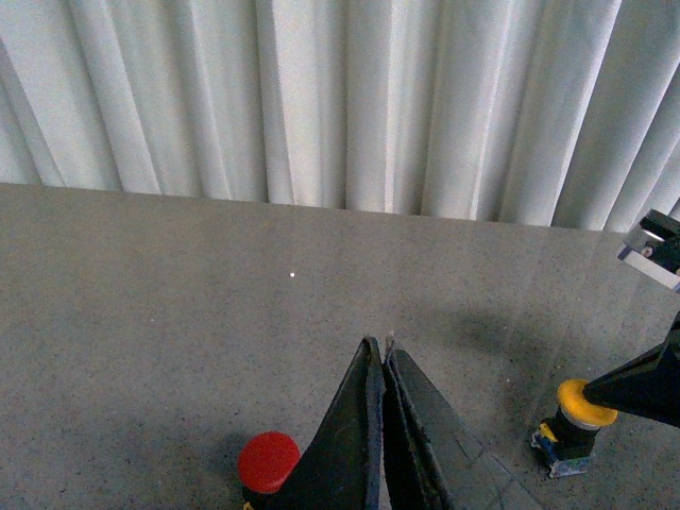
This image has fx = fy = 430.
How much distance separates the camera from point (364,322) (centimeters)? 47.8
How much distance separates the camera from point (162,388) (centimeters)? 39.1
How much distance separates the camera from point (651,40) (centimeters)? 52.6
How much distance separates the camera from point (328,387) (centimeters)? 39.5
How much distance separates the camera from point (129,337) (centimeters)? 45.2
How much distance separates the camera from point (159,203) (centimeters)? 76.3
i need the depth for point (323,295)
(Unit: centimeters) 52.0
